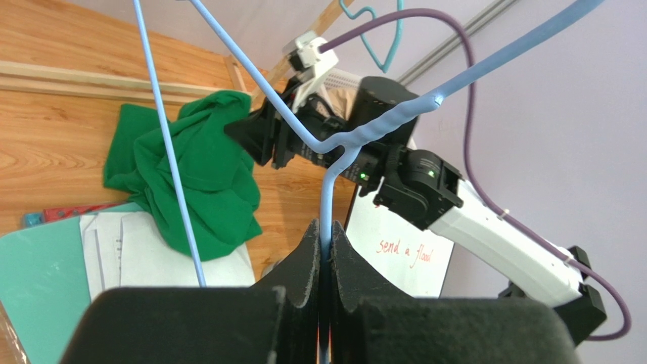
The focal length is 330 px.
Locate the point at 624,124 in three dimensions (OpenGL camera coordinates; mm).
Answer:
(613, 125, -672)

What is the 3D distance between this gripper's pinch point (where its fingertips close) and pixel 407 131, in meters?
0.21

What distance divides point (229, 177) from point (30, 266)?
24.6 centimetres

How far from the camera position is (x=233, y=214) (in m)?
0.52

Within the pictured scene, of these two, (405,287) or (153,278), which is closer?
(153,278)

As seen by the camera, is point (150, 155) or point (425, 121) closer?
point (150, 155)

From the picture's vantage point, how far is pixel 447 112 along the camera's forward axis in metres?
0.96

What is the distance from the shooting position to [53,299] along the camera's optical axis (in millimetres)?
358

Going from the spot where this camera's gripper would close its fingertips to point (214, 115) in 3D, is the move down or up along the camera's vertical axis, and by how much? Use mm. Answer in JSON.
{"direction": "up", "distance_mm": 116}

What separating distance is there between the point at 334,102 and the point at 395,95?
1.856 feet

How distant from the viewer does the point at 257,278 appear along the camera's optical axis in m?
0.59

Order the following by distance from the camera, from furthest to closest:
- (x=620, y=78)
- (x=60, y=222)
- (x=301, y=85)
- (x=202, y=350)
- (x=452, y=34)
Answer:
1. (x=452, y=34)
2. (x=620, y=78)
3. (x=60, y=222)
4. (x=301, y=85)
5. (x=202, y=350)

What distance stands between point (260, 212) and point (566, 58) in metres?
0.77

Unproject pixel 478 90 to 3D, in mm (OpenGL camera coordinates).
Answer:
(413, 260, -895)

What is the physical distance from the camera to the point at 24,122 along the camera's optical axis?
0.45 meters

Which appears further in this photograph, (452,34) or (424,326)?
(452,34)

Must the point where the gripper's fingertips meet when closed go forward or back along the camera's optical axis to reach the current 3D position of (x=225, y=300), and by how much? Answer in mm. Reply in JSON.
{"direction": "back", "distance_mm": 116}

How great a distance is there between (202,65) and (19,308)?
551 mm

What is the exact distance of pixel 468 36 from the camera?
0.91 metres

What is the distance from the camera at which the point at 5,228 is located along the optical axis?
0.39 m

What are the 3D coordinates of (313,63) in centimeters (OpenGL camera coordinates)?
(-1.5, 12.5, -33.6)

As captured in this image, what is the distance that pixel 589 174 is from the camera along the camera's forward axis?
2.331ft

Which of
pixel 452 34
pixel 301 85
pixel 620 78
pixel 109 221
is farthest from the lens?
pixel 452 34

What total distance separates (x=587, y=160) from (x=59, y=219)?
95.9 centimetres

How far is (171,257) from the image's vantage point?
478mm

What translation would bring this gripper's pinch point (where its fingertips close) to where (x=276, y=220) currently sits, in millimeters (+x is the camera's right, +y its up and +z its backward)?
(-104, -53, -523)

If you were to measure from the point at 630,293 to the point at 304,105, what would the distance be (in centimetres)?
76.2
